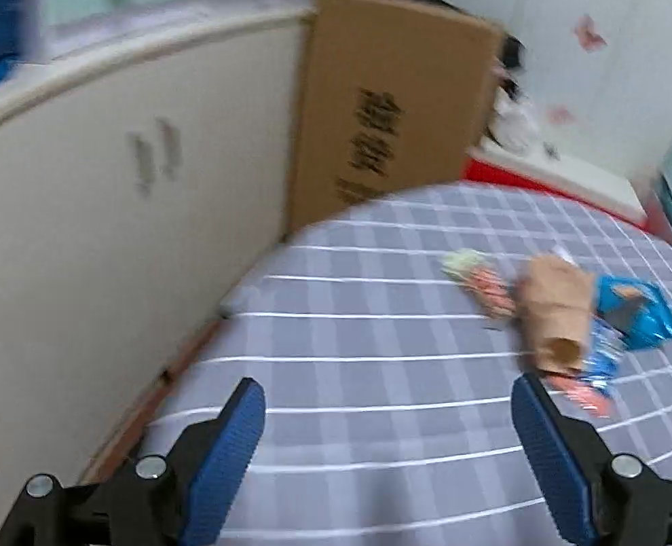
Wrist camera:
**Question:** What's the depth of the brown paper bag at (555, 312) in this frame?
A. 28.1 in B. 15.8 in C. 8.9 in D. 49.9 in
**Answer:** C

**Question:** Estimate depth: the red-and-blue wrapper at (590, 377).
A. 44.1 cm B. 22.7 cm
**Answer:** B

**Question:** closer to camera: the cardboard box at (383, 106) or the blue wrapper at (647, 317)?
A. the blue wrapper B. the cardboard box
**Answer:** A

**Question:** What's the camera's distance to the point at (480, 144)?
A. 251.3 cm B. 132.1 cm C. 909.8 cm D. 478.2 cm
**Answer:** B

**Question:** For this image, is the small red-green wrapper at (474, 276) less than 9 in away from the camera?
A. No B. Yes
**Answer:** A

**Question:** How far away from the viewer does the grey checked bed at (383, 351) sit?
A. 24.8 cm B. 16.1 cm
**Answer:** A

